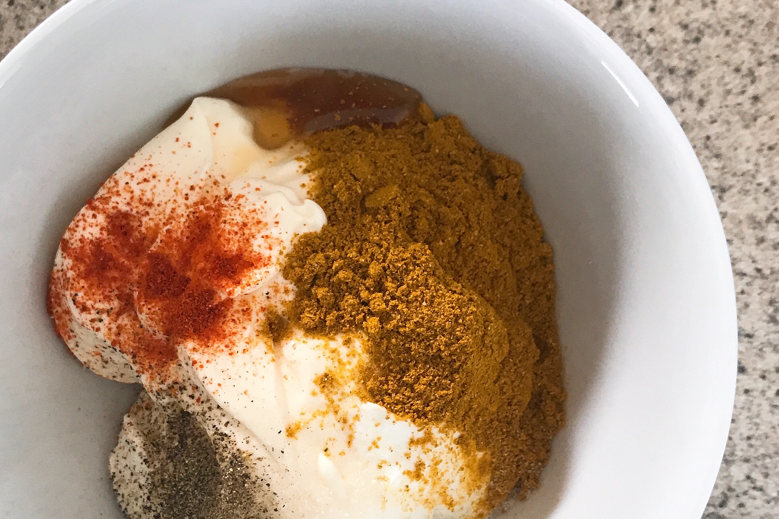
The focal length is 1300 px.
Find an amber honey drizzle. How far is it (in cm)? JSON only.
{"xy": [316, 102], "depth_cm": 25.9}
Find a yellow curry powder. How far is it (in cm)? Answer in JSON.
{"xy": [437, 286], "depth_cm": 23.2}
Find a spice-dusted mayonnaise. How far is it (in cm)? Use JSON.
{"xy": [238, 381], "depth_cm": 24.0}
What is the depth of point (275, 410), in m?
0.240
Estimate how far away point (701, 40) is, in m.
0.285
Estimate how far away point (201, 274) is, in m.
0.241
